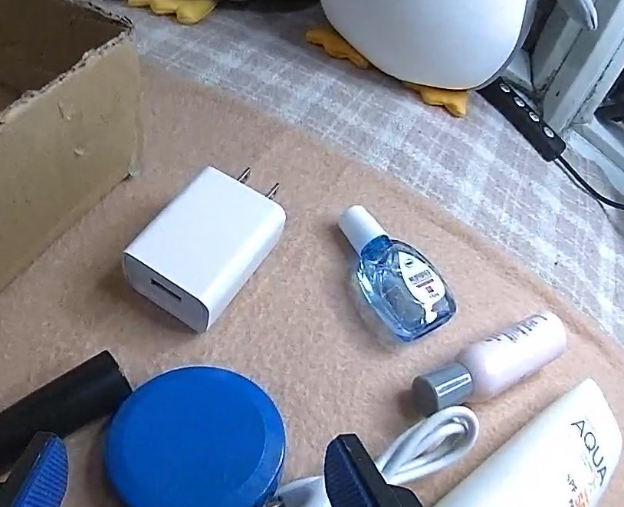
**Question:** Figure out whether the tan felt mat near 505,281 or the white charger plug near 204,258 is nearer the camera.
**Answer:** white charger plug

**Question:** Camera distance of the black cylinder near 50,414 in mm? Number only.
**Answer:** 111

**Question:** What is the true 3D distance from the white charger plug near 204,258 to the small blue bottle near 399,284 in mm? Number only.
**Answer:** 69

